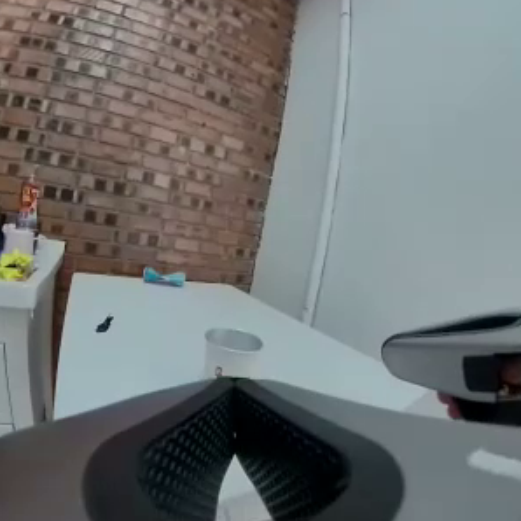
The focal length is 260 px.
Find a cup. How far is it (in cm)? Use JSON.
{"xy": [229, 350], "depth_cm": 28.8}
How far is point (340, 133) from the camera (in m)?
0.885
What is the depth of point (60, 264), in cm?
82.9
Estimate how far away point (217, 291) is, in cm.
93.1
